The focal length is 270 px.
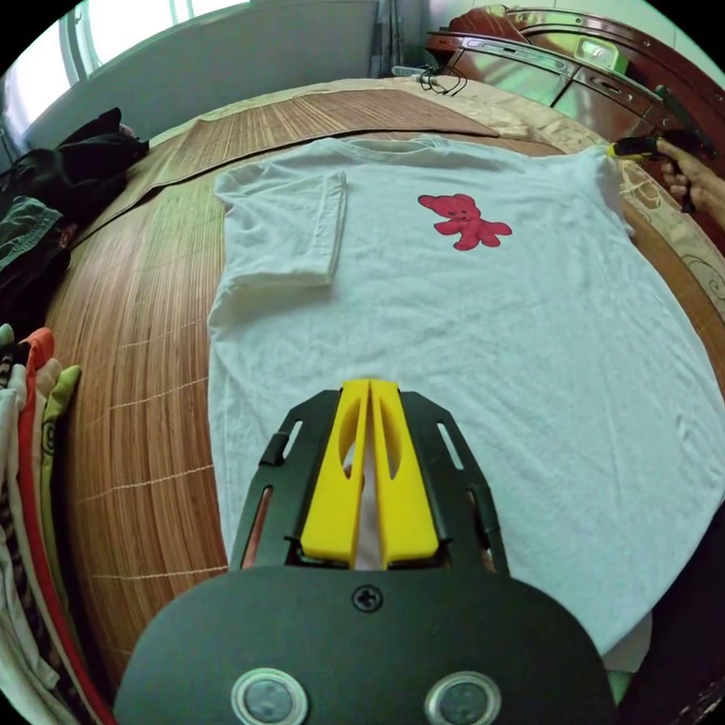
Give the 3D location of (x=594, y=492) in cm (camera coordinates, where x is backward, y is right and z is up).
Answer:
(-15.1, 19.1, -10.1)

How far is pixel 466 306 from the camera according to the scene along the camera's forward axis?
0.23m

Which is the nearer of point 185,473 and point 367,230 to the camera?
point 185,473

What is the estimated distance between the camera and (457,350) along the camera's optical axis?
21.4 centimetres

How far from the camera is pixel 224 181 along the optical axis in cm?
33.9

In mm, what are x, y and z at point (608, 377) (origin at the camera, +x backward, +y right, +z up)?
(-196, 242, -8)

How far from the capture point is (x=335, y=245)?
0.28 metres

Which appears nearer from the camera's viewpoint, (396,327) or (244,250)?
(396,327)

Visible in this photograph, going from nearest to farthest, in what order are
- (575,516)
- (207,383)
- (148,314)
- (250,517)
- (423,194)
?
(250,517) → (575,516) → (207,383) → (148,314) → (423,194)

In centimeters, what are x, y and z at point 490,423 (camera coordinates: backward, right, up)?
(-18.4, 9.6, -4.4)

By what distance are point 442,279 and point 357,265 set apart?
0.279ft

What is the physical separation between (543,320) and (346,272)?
7.88 inches

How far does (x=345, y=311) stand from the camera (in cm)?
23.5

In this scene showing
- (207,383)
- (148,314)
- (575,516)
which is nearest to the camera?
(575,516)

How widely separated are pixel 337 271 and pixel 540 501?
0.877 ft

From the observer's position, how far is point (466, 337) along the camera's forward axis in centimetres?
21.9

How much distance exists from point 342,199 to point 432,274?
0.17m

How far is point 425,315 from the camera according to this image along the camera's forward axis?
0.757ft

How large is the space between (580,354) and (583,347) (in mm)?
12

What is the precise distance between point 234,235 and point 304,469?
0.31 m

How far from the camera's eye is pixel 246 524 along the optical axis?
62 millimetres

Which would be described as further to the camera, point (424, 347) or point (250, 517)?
point (424, 347)

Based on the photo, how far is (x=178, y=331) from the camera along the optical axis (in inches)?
9.45
